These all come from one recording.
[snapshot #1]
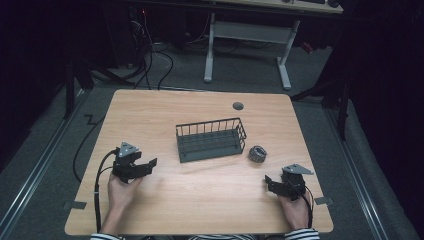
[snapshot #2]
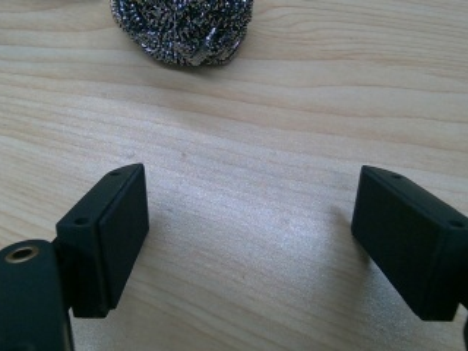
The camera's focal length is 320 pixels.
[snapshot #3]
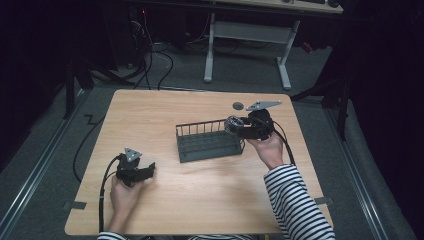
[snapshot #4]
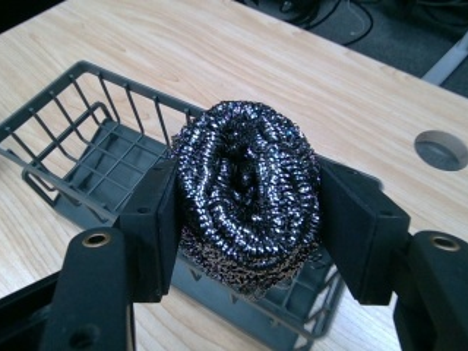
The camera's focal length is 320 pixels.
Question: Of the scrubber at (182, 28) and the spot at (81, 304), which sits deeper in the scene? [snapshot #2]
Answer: the scrubber at (182, 28)

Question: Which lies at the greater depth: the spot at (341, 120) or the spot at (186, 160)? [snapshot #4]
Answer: I think the spot at (341, 120).

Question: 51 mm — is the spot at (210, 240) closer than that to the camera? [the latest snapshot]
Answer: no

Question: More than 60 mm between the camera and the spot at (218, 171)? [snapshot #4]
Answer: yes

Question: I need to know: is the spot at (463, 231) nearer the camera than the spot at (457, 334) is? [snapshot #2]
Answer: yes

